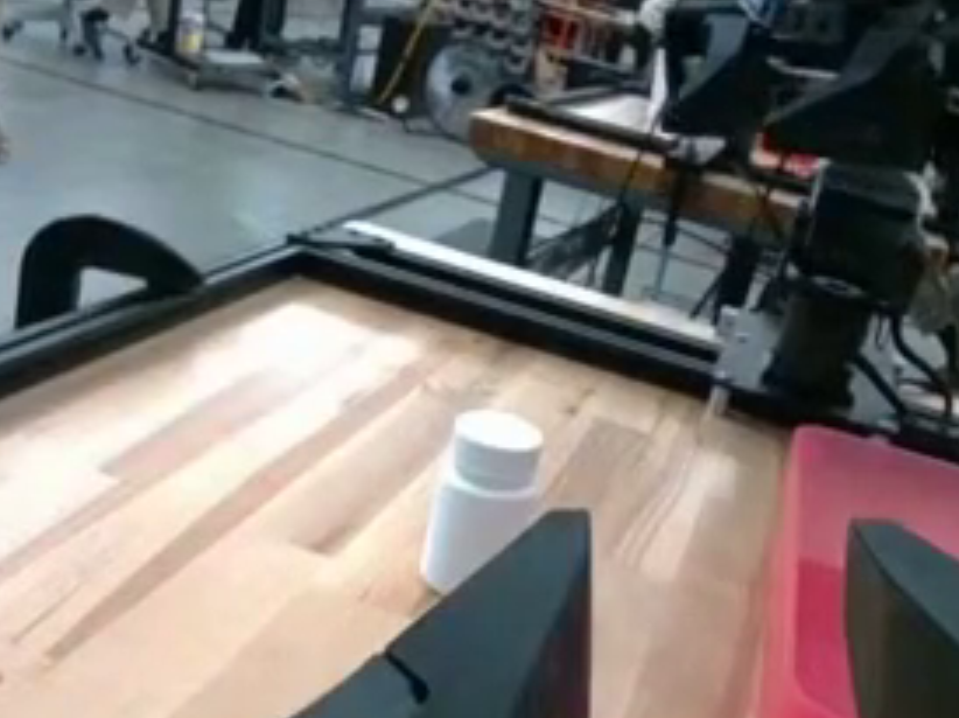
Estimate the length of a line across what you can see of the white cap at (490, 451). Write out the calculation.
True size: about 3.5 cm
Opposite edges: (453, 451), (540, 451)
Size in the image = 540 - 453 = 87 px
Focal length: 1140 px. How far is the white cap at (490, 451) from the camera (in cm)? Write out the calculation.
Depth = focal length * true size / size in the image = 1140 * 3.5 / 87 = 45.9 cm
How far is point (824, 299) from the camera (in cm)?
73.7
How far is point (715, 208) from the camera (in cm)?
165.1
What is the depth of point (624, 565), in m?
0.525
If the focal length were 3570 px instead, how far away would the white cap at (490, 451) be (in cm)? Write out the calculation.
Depth = focal length * true size / size in the image = 3570 * 3.5 / 87 = 143.6 cm
